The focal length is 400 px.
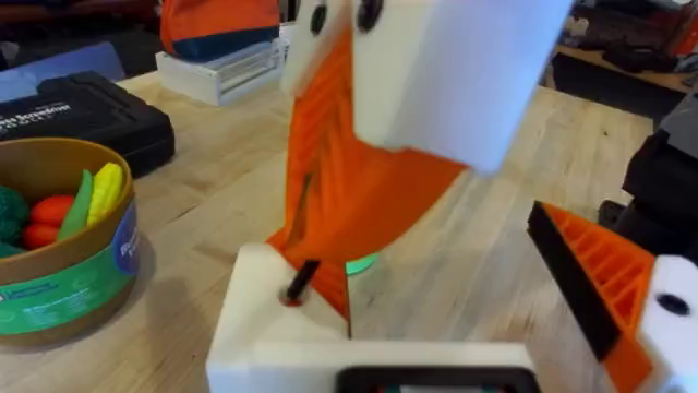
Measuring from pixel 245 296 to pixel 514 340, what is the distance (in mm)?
284

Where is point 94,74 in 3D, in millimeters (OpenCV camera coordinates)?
(-315, -157, 496)

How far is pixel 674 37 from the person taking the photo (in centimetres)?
158.2

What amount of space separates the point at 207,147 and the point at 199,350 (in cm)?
28.6

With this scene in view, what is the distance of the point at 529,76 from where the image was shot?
0.306ft

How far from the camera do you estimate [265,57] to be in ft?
2.23

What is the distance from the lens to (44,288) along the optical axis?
0.24 meters

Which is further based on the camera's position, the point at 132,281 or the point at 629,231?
the point at 629,231

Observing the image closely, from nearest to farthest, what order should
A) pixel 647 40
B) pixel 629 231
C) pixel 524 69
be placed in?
pixel 524 69 < pixel 629 231 < pixel 647 40

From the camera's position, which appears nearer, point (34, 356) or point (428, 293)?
point (34, 356)

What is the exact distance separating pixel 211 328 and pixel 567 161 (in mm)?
549

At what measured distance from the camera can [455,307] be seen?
14.05 inches

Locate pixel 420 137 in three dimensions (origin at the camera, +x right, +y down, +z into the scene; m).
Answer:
(0.017, -0.015, 0.092)

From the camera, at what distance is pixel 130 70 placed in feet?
8.16

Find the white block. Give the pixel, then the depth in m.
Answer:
[255,326], 0.119 m

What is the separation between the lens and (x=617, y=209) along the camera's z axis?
493 mm

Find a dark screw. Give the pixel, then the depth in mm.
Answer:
(300, 277), 133 mm

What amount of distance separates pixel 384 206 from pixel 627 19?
6.989 ft

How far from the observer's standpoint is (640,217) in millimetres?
375
